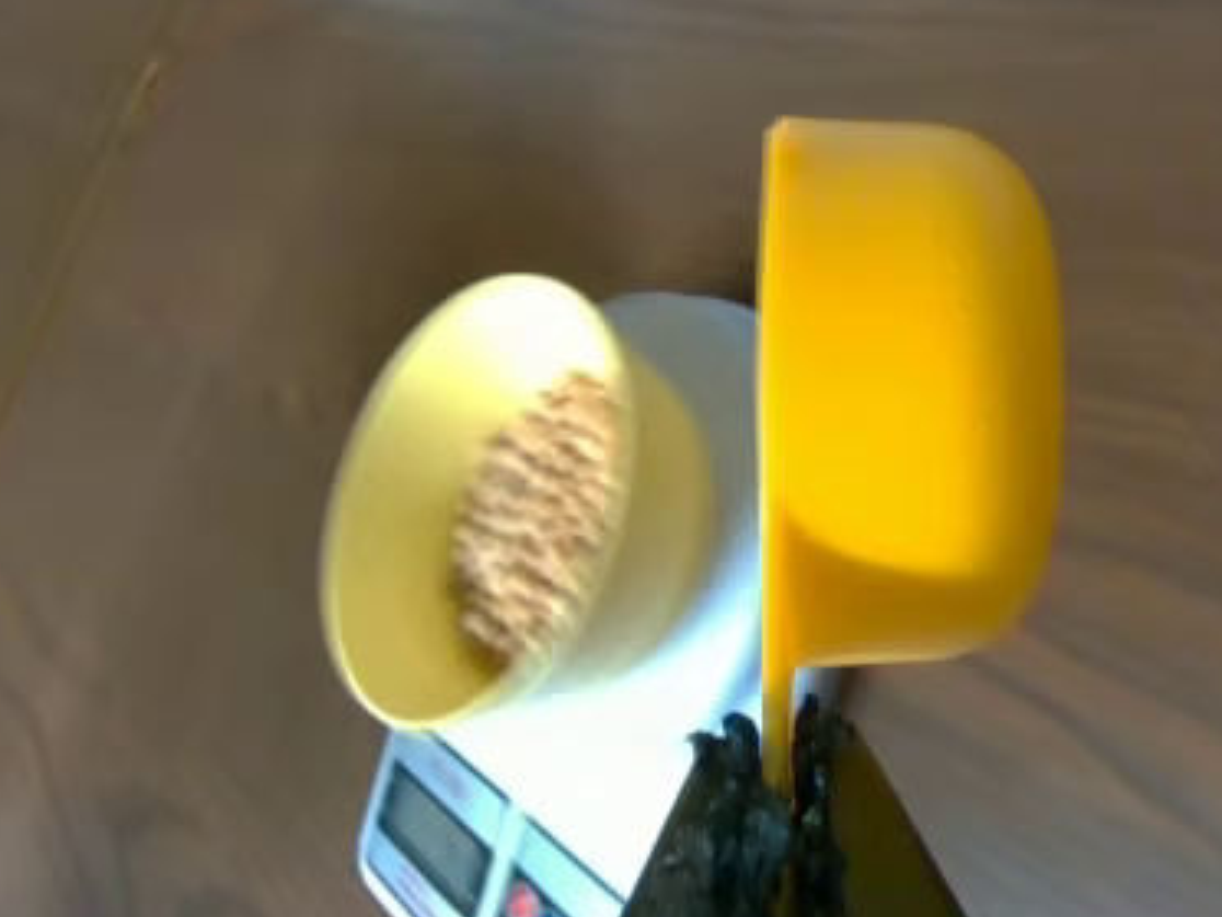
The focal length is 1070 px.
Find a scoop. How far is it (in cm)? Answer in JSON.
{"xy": [911, 392], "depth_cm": 10.0}
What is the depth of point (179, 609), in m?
0.551
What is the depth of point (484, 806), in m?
0.327
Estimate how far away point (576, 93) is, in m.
0.461
